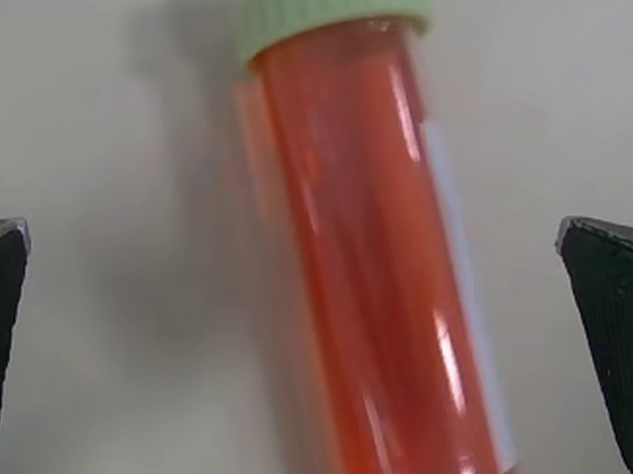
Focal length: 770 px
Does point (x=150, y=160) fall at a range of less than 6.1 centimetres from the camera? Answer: no
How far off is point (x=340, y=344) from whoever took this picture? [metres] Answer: 0.129 metres or so.
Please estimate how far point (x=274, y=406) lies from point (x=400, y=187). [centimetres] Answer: approx 4.6 centimetres
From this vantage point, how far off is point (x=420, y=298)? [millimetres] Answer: Estimated at 127 millimetres.
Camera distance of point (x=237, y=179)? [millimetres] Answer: It's 144 millimetres away.
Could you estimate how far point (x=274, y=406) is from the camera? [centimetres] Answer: It's roughly 14.0 centimetres from the lens.
